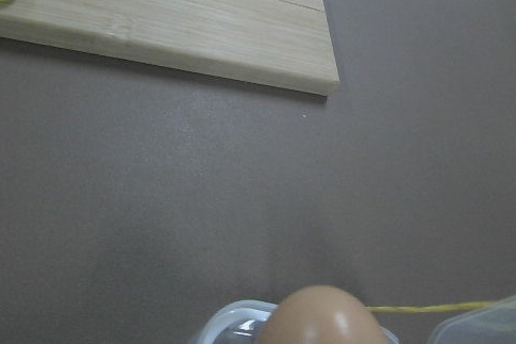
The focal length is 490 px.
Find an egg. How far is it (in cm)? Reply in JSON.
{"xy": [320, 329], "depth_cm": 15.0}
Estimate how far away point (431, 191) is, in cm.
34.0
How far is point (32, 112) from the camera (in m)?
0.24
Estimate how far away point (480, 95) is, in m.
0.43
